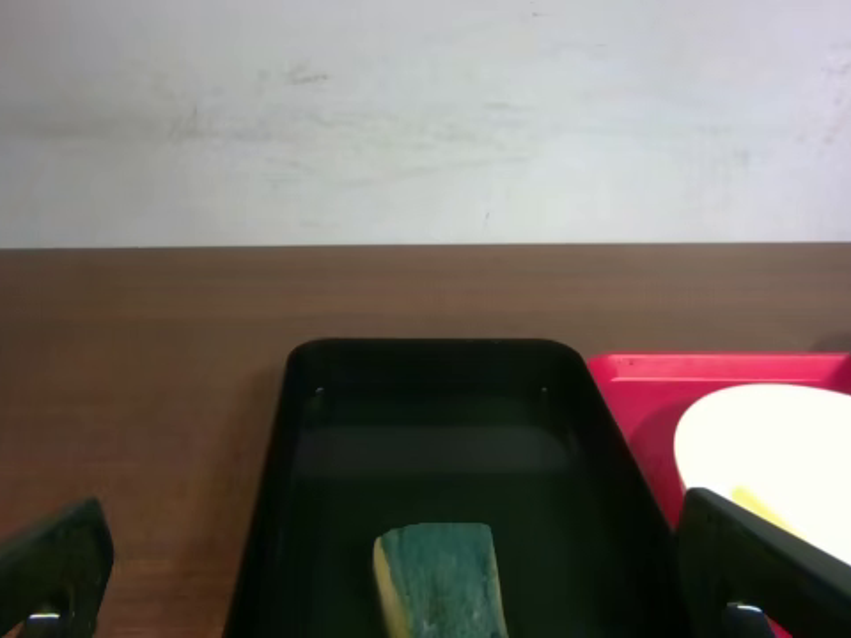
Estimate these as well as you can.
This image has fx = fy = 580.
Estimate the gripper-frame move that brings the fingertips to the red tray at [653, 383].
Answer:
18.4 centimeters to the right, then 15.0 centimeters down, then 28.0 centimeters forward
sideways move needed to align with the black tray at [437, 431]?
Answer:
2.5 centimeters to the right
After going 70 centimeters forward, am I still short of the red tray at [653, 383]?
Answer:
no
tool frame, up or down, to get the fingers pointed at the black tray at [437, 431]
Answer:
down
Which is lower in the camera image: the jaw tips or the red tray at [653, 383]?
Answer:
the jaw tips
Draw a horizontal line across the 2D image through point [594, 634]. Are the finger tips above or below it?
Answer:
above
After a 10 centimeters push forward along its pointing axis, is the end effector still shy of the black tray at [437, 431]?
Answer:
yes
